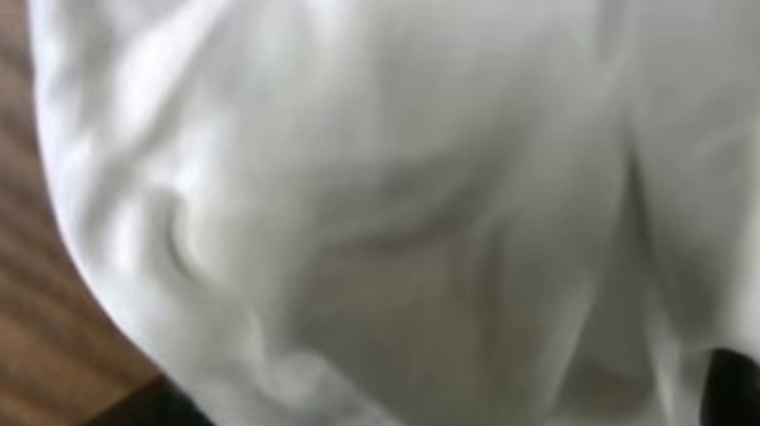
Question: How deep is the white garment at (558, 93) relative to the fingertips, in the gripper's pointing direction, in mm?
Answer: Measured along the approach axis, the fingertips are short of the white garment at (558, 93) by 10 mm.

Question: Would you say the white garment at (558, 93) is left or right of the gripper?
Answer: To center on the white garment at (558, 93), the arm must translate right.

